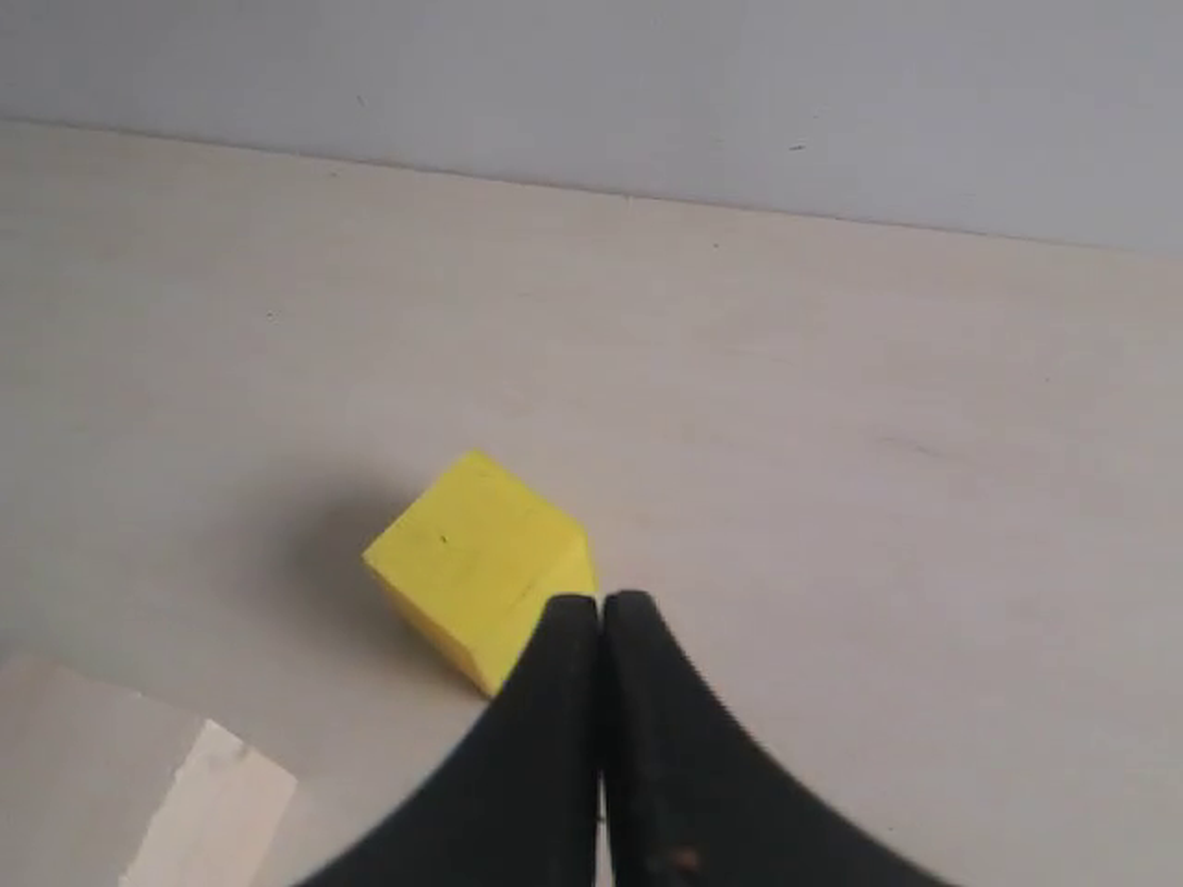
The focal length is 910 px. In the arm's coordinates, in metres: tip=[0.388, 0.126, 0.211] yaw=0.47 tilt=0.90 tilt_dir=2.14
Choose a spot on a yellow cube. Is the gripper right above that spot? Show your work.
Yellow cube: at (474, 558)
Spot straight below the gripper: (663, 850)
Error right in the image ≈ -0.064 m
Error up in the image ≈ 0.091 m
Image right, in the arm's axes = (cos(yaw), sin(yaw)) = (cos(0.47), sin(0.47)) = (0.892, 0.453)
Image up, in the arm's axes = (-sin(yaw), cos(yaw)) = (-0.453, 0.892)
Move = error right × image right + error up × image up = -0.064 × (0.892, 0.453) + 0.091 × (-0.453, 0.892) = (-0.098, 0.052) m
New position = tip + move = (0.388, 0.126) + (-0.098, 0.052) = (0.290, 0.178) m
Distance to move = √((-0.098)² + 0.052²) = 0.111 m
Lined up (within 0.02 m)? 0.111 ≥ 0.02, so no
